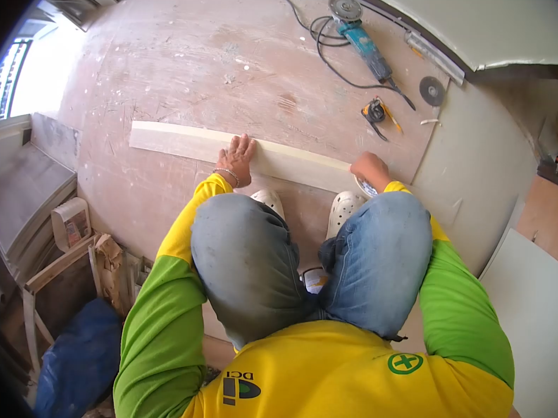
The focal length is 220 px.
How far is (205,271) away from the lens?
0.252m

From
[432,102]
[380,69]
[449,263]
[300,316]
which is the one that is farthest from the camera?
[432,102]

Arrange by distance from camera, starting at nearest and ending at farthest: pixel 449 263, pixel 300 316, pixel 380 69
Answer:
pixel 449 263 < pixel 300 316 < pixel 380 69

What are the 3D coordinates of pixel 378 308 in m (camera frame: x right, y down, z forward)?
(0.142, 0.147, 0.271)

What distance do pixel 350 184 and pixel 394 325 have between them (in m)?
0.428

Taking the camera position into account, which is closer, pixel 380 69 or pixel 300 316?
pixel 300 316

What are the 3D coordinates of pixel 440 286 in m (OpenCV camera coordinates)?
(0.220, 0.109, 0.226)

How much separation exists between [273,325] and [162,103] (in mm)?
673

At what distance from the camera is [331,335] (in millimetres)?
275

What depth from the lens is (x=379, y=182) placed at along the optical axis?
444 millimetres

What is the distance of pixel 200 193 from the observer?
396 millimetres

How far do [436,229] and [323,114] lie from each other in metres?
0.424

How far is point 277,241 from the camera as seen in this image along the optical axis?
0.277 m

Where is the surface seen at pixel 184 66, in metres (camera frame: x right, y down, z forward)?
(-0.301, -0.428, 0.515)

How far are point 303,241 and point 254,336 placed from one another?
421mm

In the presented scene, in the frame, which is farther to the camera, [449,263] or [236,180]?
[236,180]

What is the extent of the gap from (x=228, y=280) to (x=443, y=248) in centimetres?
31.3

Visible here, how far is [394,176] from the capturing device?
615 mm

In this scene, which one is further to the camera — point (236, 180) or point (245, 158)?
point (245, 158)

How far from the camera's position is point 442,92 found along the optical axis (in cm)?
49.9

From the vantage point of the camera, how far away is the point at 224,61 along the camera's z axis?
513 millimetres

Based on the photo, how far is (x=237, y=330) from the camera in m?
0.306

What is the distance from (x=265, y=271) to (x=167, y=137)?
535 mm
